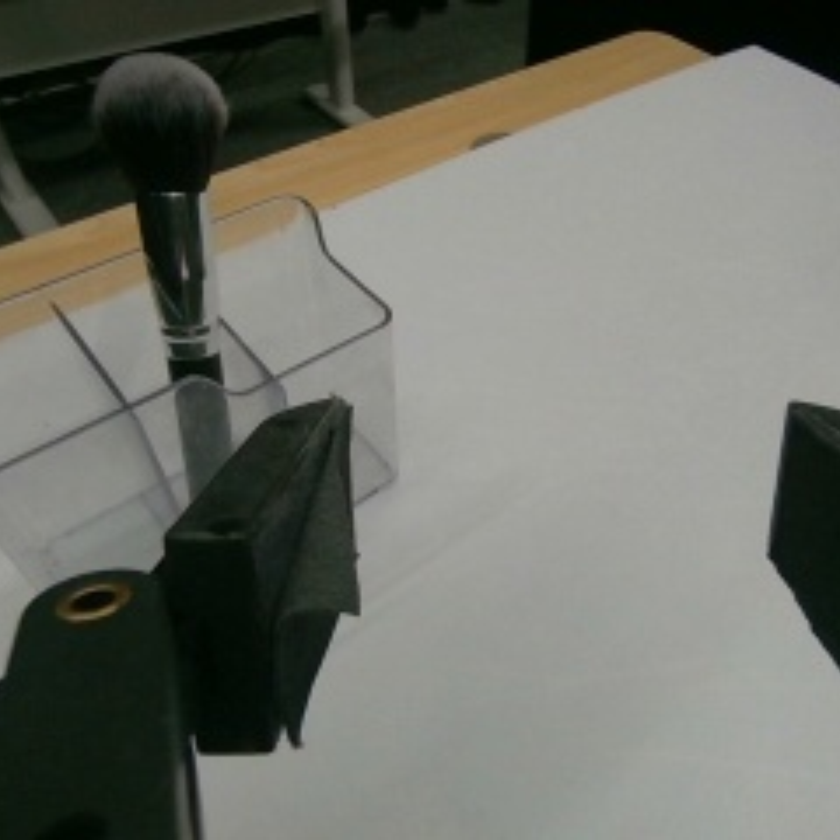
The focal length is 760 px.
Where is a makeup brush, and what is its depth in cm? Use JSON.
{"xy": [159, 96], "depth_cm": 20.4}
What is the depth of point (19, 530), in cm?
19.8
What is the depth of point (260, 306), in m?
0.28
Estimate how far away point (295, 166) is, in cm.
49.5
